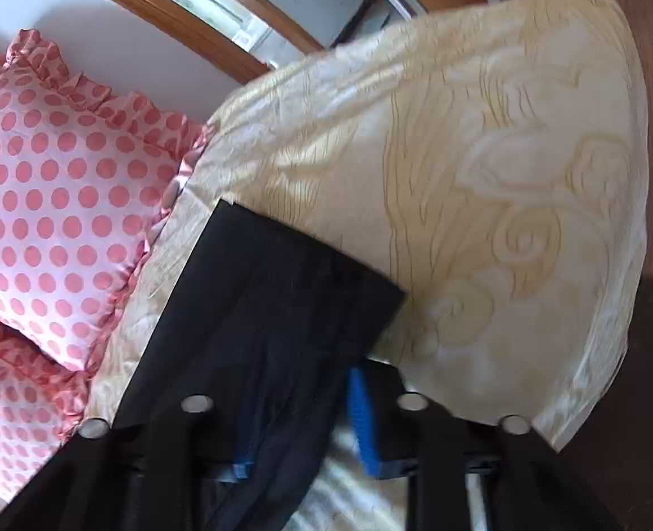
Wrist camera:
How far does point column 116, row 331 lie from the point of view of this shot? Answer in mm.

The depth is 393mm.

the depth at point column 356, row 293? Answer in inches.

It's about 5.1in away.

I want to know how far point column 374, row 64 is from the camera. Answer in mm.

It's roughly 200mm from the lens.

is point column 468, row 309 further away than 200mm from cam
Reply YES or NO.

NO

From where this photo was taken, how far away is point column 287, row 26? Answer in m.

I'd say 2.085m.

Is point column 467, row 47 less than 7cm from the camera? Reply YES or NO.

NO

